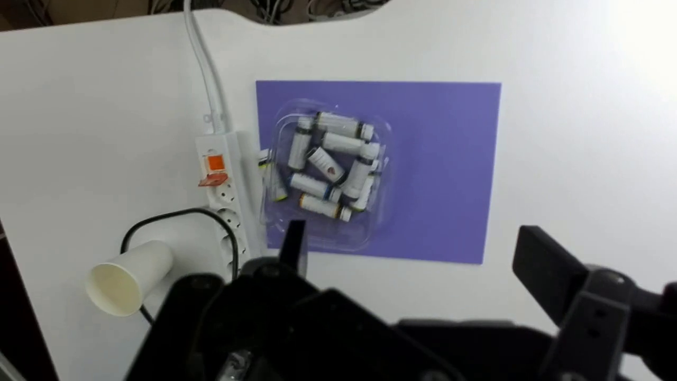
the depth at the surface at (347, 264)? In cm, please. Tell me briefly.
Maybe 60.5 centimeters.

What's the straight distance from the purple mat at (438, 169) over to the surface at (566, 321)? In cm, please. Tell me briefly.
roughly 46.1 centimeters

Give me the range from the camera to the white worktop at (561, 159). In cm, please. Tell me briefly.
Looks like 51.0 centimeters.

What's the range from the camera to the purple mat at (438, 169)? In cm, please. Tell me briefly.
Around 53.8 centimeters.

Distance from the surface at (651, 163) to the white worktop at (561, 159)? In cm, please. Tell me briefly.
10.7 centimeters

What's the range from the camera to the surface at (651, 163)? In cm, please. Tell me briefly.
49.4 centimeters.

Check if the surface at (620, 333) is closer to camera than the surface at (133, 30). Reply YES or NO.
YES

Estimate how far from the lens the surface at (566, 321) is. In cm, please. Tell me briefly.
9.0 centimeters, roughly.

